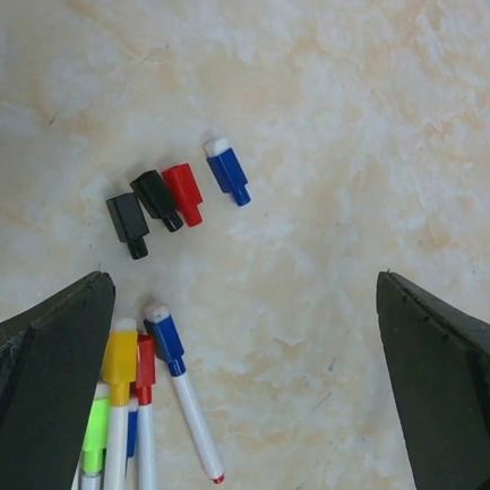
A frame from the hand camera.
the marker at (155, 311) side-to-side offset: Left 4.5 cm
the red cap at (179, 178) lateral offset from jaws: Left 3.4 cm
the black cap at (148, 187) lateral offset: Left 4.8 cm
